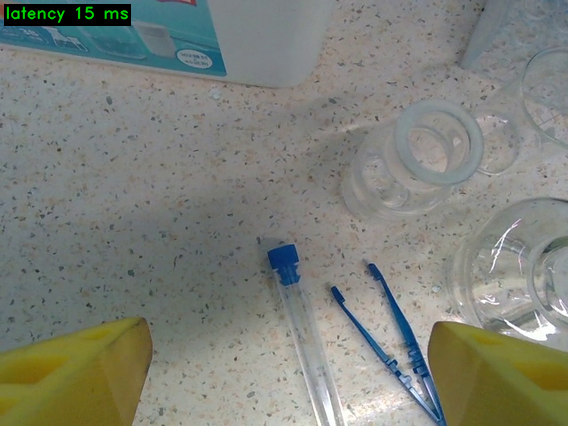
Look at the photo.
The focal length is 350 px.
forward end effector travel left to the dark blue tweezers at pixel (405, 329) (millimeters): 70
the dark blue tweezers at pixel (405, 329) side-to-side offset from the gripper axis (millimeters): 63 right
